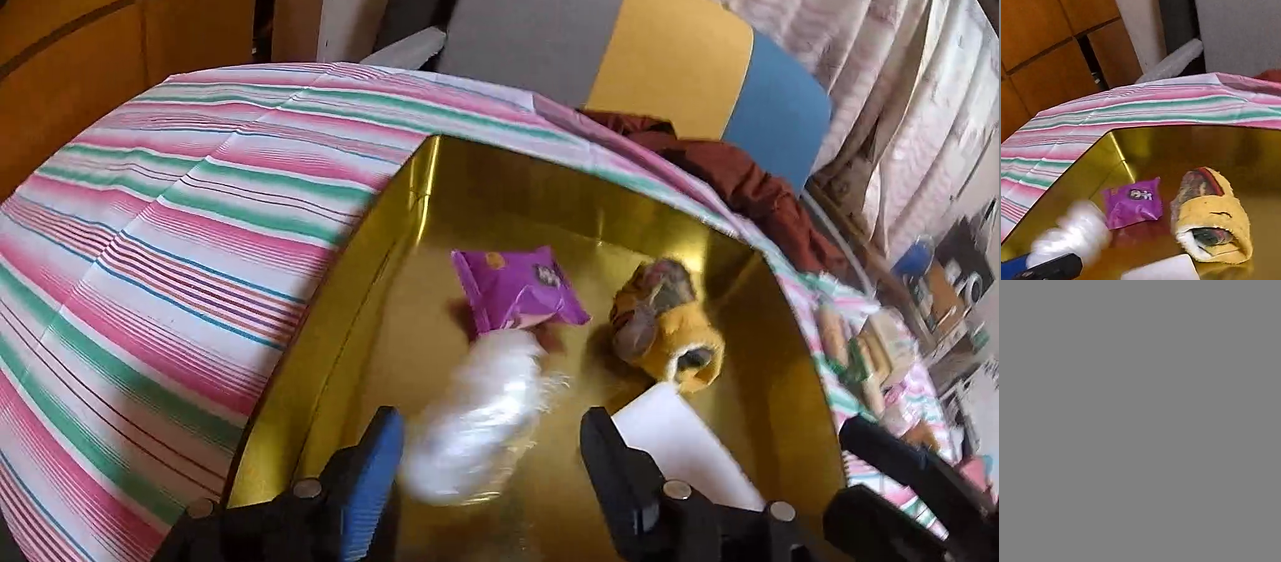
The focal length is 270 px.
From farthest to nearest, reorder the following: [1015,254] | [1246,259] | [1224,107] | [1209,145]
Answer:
[1224,107] > [1209,145] > [1015,254] > [1246,259]

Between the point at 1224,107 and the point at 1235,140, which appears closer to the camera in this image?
the point at 1235,140

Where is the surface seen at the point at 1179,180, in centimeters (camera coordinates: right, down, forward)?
(4.2, 4.4, 29.2)

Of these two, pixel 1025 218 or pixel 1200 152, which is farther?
pixel 1200 152

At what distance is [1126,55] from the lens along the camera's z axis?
138.9cm

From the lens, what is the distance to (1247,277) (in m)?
0.169

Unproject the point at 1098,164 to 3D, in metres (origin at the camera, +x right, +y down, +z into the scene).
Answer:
(-0.053, 0.030, 0.336)

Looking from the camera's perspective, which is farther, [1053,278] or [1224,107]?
[1224,107]

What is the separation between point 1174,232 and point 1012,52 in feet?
2.999

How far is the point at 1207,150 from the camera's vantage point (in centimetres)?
28.9

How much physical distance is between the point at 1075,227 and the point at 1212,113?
27.0 cm

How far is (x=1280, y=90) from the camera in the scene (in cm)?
37.6

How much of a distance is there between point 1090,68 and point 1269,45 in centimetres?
76.0

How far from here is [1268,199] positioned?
8.89 inches

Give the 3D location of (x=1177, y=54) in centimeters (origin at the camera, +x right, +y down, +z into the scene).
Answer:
(11.8, -29.4, 86.7)

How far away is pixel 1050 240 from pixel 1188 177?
4.92 inches

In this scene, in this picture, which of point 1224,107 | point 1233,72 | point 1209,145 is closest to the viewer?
point 1209,145

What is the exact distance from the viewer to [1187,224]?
185mm

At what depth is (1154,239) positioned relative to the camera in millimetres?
234

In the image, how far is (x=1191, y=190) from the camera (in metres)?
0.204

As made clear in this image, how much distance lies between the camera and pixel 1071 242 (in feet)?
0.650

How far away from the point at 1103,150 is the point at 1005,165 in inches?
13.13

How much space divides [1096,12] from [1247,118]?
1.104 meters
